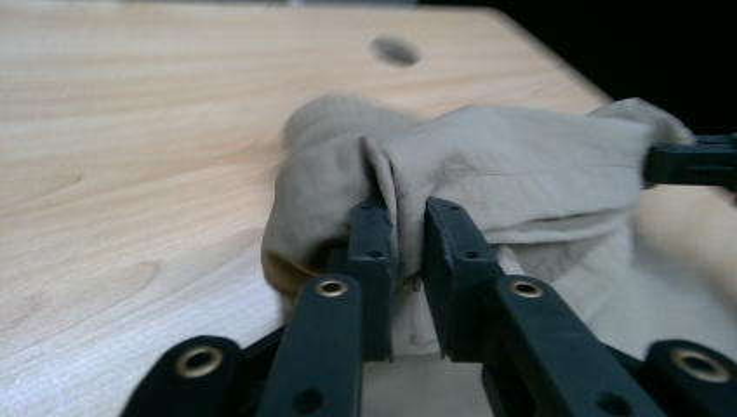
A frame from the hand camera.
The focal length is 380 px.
What is the true 3D distance from the surface at [178, 21] to the surface at [358, 261]?
=> 30.5 cm
how much behind the surface at [358, 261] is the surface at [178, 21]
=> 21.5 cm
Order the surface at [303, 99] and the surface at [167, 296] by distance to the camera: which is closest?
=> The surface at [167, 296]
Estimate how far the surface at [303, 99] lies from the surface at [482, 332] in the physical scene.
=> 24.0 cm
Is the surface at [235, 372] at less than 10 cm from the camera? (yes/no)
=> Yes
